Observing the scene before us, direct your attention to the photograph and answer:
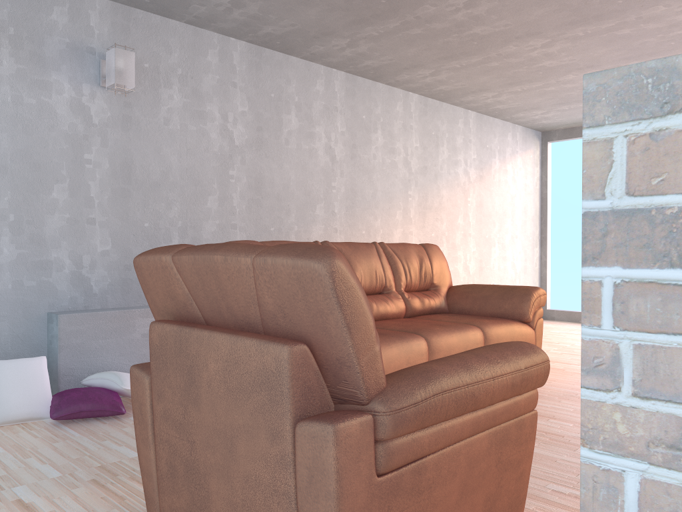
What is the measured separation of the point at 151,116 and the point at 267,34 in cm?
106

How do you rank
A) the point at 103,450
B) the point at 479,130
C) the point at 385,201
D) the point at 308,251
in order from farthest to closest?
the point at 479,130 → the point at 385,201 → the point at 103,450 → the point at 308,251

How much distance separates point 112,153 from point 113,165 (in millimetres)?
71

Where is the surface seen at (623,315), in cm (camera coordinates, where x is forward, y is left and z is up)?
(49, -24, -5)

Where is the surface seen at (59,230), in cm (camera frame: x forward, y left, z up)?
(351, 167, 15)

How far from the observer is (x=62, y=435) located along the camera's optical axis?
2.87 metres

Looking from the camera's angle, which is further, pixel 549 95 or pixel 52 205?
pixel 549 95

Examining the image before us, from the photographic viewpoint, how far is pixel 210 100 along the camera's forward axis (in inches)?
167

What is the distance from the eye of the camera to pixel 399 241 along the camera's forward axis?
18.8 feet

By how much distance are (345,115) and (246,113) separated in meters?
1.08

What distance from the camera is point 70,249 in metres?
3.56

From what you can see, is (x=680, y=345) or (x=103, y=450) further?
(x=103, y=450)

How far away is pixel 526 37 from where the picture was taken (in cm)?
433

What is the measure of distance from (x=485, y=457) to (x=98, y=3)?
3510 millimetres

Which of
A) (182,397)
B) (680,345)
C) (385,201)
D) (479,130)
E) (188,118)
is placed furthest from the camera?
(479,130)

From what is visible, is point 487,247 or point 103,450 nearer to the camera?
point 103,450

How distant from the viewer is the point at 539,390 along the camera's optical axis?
3.83 metres

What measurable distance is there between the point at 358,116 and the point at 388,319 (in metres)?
2.24

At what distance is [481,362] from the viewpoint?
155cm

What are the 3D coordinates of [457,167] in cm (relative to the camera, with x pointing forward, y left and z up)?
(642, -126, 97)

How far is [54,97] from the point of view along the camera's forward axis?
3.49 meters

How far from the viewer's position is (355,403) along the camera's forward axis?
4.29 ft

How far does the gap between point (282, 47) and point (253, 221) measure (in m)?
1.37
